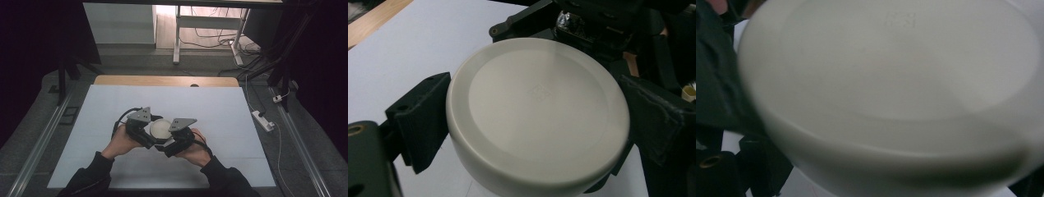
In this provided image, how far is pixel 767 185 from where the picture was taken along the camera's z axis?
0.063 metres

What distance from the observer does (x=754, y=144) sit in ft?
0.198

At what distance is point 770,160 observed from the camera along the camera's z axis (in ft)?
0.213
